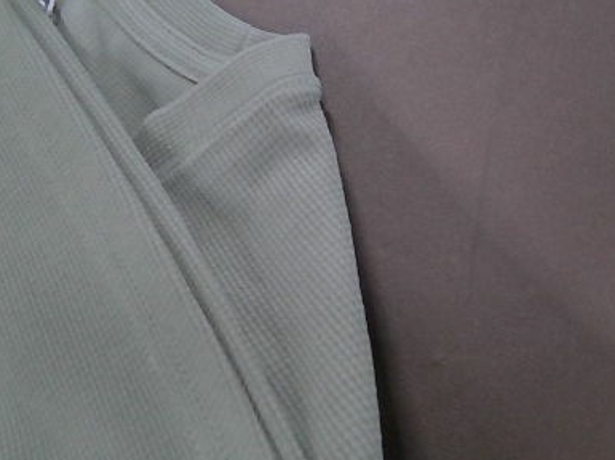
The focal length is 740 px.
[INFO] nearer the camera, pixel (10, 214) or pixel (478, 176): pixel (478, 176)
